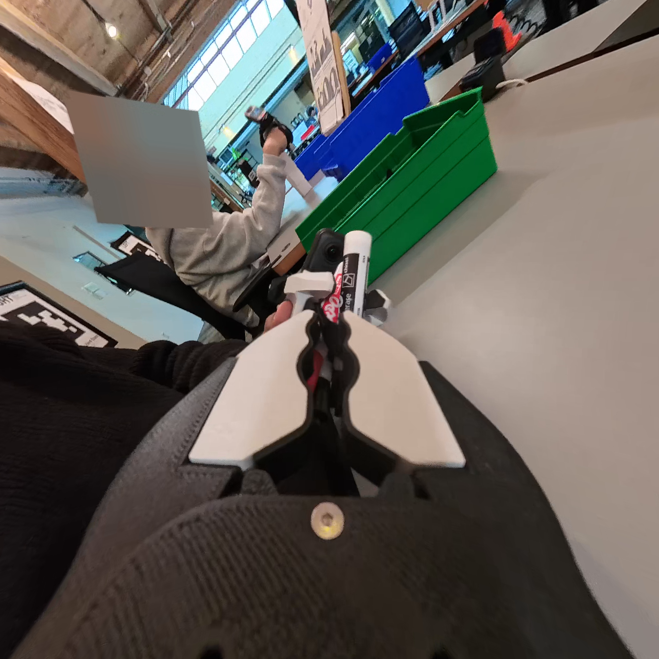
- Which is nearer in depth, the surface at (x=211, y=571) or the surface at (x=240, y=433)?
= surface at (x=211, y=571)
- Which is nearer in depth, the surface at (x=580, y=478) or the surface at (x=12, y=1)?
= surface at (x=580, y=478)
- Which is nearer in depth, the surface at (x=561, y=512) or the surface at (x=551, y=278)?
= surface at (x=561, y=512)
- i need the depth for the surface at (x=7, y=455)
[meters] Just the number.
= 0.21
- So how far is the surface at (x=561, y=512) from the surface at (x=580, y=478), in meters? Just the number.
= 0.02
